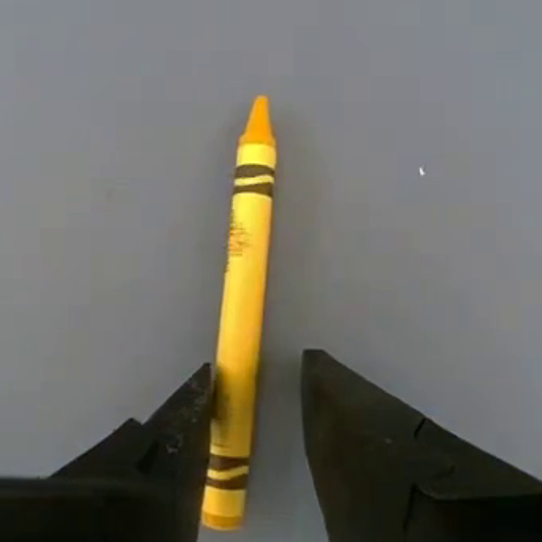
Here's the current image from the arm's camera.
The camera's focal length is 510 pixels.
[request] Tell me the actual length of the yellow crayon located at column 238, row 301.
[reply] about 9.4 cm
[request] How much distance separates the camera from the yellow crayon located at column 238, row 301?
[reply] about 10.9 cm
